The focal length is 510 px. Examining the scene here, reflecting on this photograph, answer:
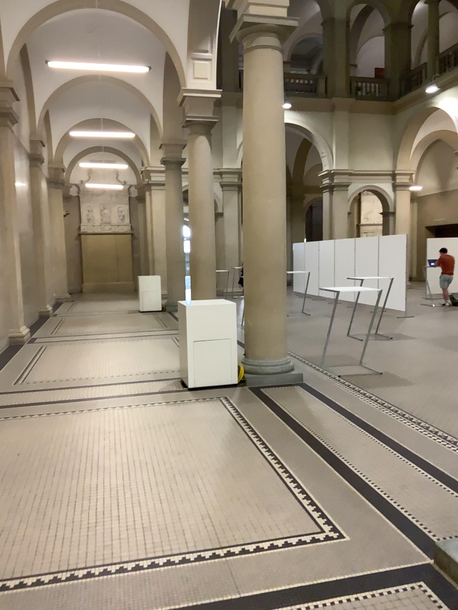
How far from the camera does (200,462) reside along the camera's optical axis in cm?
383

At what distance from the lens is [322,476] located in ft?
11.6

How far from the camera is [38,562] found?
8.64 ft

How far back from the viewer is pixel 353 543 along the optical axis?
8.96ft

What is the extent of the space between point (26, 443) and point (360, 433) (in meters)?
2.79

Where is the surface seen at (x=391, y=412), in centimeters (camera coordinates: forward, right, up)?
(482, 154, -108)

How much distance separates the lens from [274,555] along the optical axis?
264 cm

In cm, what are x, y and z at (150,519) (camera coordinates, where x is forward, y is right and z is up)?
(301, -46, -131)

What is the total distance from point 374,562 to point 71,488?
199 centimetres

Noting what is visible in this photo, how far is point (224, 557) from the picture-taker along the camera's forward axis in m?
2.63

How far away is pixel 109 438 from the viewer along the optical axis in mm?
4320

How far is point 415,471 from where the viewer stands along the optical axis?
140 inches

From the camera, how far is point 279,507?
10.3ft

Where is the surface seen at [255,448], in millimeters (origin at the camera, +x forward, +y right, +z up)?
(4074, 218, -1197)
